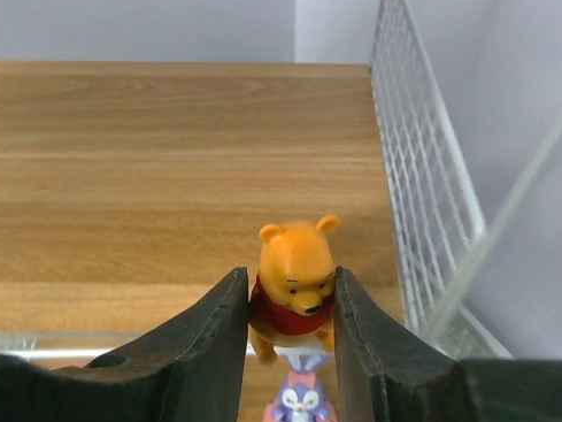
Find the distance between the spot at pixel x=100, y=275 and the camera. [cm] 20.0cm
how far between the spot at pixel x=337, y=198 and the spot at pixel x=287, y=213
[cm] 2.6cm
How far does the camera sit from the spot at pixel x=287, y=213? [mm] 220mm
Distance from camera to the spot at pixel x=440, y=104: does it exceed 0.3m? Nope
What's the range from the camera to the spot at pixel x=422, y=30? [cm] 38.9cm
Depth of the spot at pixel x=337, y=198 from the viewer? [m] 0.226m
